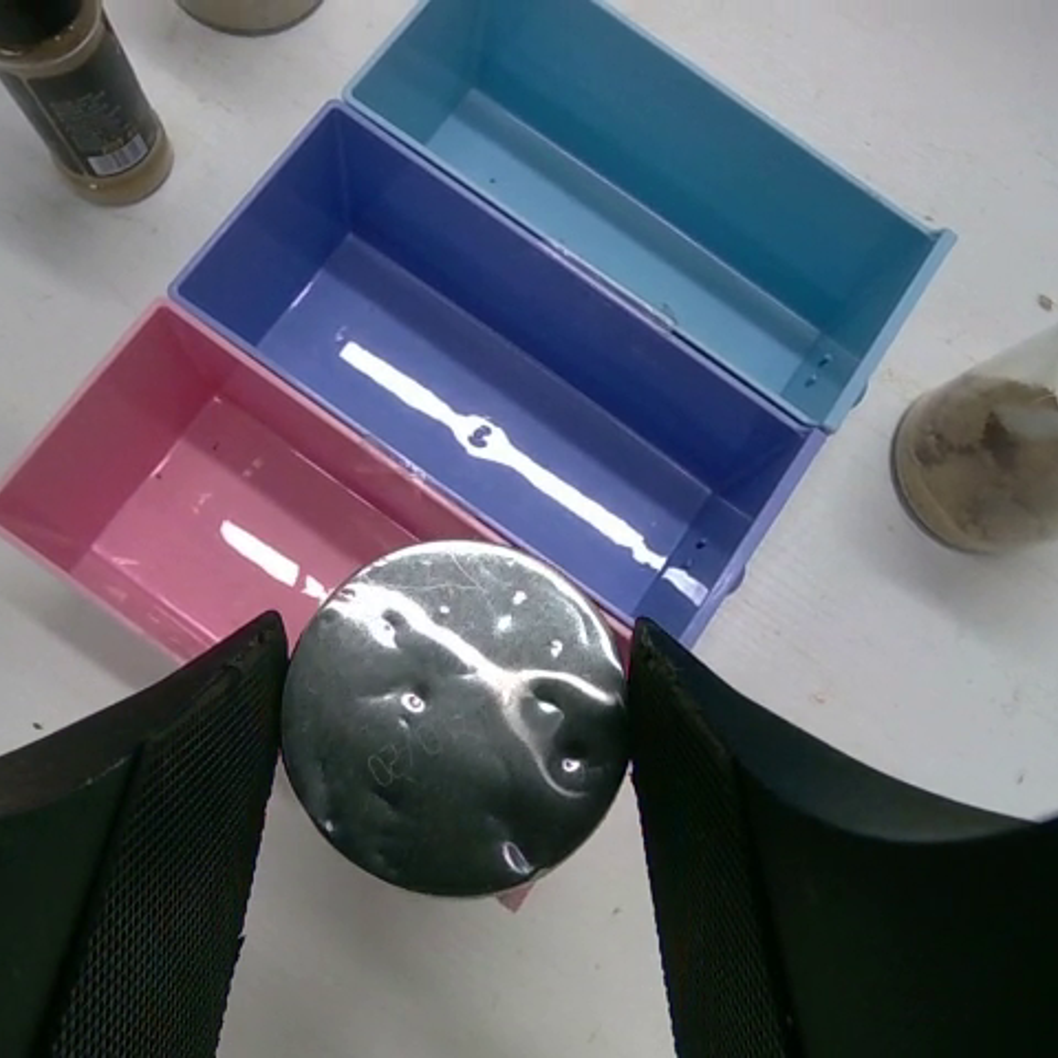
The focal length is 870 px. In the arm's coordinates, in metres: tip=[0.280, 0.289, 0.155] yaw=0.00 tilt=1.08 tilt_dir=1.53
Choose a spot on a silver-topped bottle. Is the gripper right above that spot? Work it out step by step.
Silver-topped bottle: at (450, 739)
Spot straight below the gripper: (457, 637)
Error right in the image: about -0.001 m
Error up in the image: about -0.017 m
Image right, in the arm's axes = (cos(yaw), sin(yaw)) = (cos(0.00), sin(0.00)) = (1.000, 0.000)
Image up, in the arm's axes = (-sin(yaw), cos(yaw)) = (0.000, 1.000)
Move = error right * image right + error up * image up = -0.001 * (1.000, 0.000) + (-0.017) * (0.000, 1.000) = (-0.001, -0.017) m
New position = tip + move = (0.280, 0.289) + (-0.001, -0.017) = (0.279, 0.272) m
Distance to move = sqrt((-0.001)^2 + (-0.017)^2) = 0.017 m
Lined up (within 0.02 m)? 0.017 < 0.02, so yes
